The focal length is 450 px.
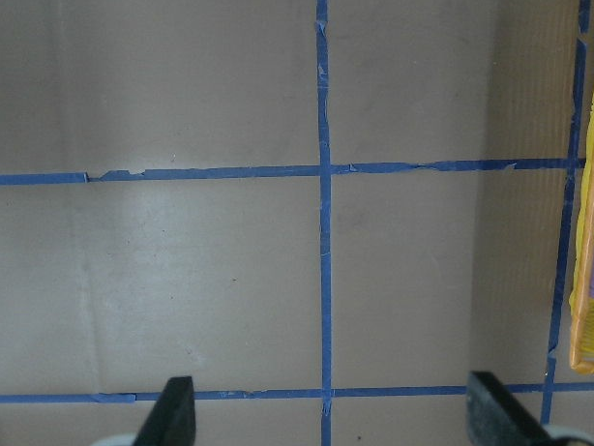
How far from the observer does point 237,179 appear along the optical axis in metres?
0.431

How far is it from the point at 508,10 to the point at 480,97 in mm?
78

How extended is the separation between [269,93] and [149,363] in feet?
0.998

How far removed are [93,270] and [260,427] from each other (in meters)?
0.243

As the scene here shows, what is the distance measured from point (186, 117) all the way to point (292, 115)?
0.328 feet

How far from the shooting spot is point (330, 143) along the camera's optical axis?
1.387ft

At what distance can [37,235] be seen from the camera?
17.53 inches

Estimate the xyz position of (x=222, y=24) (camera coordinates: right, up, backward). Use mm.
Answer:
(-68, 179, -401)

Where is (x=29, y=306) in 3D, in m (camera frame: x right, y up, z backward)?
(-0.276, -0.086, -0.461)

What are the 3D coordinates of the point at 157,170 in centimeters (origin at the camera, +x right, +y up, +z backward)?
(-13.4, 5.0, -43.0)

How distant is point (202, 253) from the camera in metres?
0.447

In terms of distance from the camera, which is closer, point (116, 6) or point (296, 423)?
point (116, 6)

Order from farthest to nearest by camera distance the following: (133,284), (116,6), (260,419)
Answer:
(260,419), (133,284), (116,6)

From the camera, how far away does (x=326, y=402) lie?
1.576 ft

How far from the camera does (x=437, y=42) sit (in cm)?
40.2

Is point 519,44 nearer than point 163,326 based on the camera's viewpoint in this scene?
Yes

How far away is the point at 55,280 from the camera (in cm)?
45.5

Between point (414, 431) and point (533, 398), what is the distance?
13.2 centimetres

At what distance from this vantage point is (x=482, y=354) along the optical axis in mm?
466

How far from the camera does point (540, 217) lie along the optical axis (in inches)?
17.14

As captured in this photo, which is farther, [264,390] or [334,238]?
[264,390]

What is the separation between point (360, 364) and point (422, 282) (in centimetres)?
10.8

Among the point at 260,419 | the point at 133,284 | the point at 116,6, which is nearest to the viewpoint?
the point at 116,6
